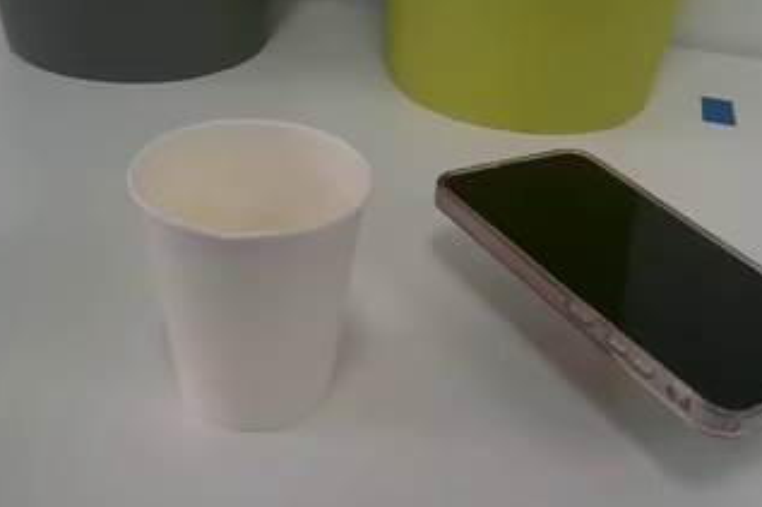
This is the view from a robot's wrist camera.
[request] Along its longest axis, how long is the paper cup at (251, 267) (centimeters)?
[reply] 10.1 centimeters.
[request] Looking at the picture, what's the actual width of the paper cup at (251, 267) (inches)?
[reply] 2.3 inches.
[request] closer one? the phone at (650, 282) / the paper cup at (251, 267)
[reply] The paper cup.
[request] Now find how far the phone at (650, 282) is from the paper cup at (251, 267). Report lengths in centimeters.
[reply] 14.8 centimeters.
